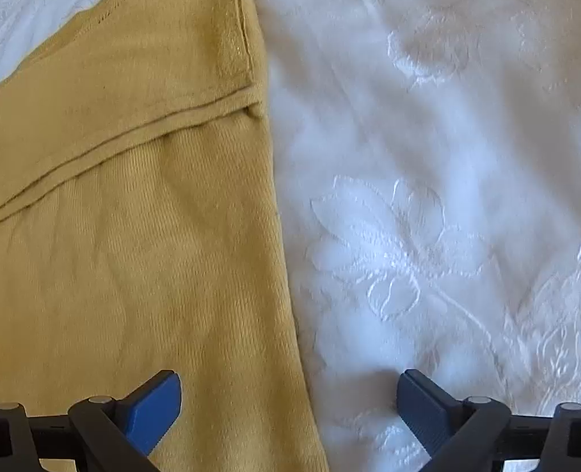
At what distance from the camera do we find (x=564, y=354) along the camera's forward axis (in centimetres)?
13.6

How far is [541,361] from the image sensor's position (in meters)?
0.135

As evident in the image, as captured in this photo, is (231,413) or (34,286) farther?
(34,286)

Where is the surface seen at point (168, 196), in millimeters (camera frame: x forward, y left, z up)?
(204, 60, 20)

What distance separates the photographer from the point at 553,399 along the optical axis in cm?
12.5

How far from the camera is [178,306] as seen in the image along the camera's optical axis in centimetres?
18.3

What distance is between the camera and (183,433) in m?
0.158

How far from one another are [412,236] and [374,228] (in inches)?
0.64

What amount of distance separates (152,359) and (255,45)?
171 mm

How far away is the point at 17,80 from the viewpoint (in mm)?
269

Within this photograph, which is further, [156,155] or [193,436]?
[156,155]

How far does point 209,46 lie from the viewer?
8.89 inches

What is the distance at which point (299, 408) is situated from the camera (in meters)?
0.150

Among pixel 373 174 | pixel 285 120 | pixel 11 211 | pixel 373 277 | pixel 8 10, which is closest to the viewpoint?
pixel 373 277

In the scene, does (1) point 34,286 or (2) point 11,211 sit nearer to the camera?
(1) point 34,286

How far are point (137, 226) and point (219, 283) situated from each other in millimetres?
53

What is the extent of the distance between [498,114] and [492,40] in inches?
1.69

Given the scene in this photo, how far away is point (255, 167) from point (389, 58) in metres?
0.092

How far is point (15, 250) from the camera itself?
0.725 feet

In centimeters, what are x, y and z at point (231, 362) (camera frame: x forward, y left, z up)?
(16.2, 2.3, -4.9)

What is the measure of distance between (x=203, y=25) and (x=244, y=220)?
0.134 meters

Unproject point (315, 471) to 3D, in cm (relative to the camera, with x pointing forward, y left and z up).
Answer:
(13.9, -0.9, -8.6)

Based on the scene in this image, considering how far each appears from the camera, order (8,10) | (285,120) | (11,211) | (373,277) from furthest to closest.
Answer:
(8,10)
(11,211)
(285,120)
(373,277)
